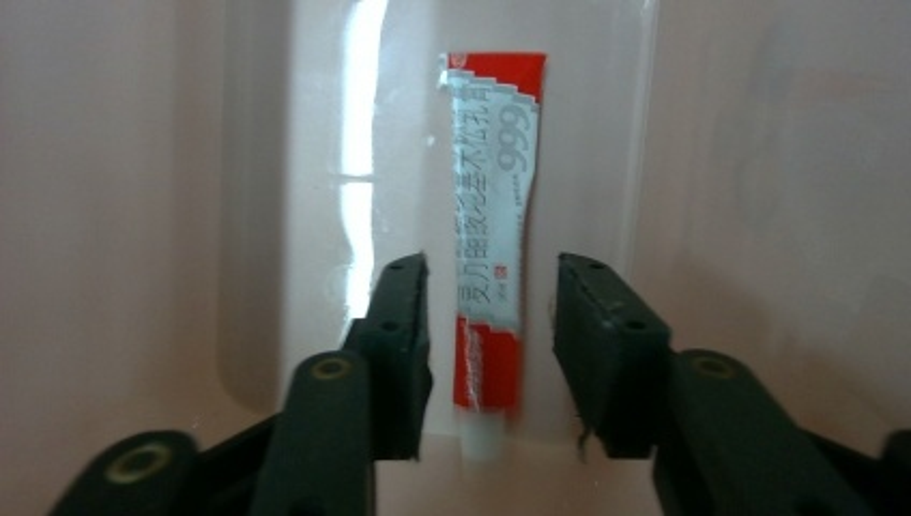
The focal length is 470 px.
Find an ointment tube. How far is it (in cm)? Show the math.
Pixel: (493, 248)
Edges: (492, 52), (492, 413)
Size in pixels = 413 - 52 = 361 px
Real size: about 12.2 cm
Depth = focal length * real size / size in pixels = 470 * 12.2 / 361 = 15.9 cm
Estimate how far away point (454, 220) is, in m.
0.16
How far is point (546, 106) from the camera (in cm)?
15.6
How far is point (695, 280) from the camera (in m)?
0.16
